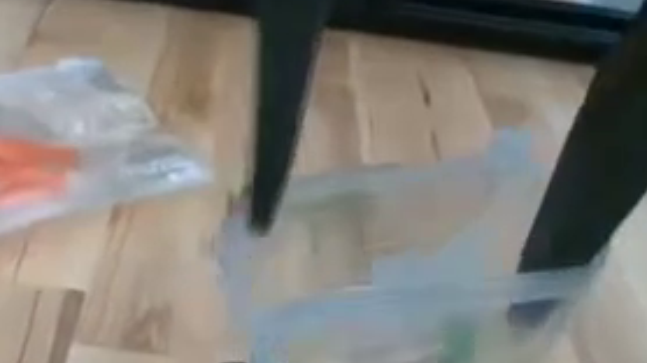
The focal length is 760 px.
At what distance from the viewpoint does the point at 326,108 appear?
50.8 cm

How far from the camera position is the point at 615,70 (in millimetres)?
155

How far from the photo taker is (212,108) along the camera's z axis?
47.9cm

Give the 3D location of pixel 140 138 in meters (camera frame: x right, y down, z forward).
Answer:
(-0.106, -0.025, 0.432)

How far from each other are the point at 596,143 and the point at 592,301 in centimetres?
26.6

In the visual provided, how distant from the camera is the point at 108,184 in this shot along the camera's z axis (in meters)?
0.391

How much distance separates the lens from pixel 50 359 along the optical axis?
0.288 metres

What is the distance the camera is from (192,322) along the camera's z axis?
12.72 inches

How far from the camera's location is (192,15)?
59.1 cm

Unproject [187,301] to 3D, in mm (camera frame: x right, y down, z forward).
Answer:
(-62, 54, 334)

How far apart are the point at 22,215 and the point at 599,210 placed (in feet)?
0.933

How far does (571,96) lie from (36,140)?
15.11 inches

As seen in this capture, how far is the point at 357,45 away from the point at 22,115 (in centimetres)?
27.0

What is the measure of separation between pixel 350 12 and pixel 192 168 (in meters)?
0.245

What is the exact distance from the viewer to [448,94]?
0.561 meters

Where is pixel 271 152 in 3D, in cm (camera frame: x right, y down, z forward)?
(-1.1, -0.6, 15.0)

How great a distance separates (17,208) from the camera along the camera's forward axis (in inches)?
14.07

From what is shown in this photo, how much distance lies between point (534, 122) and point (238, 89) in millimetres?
200
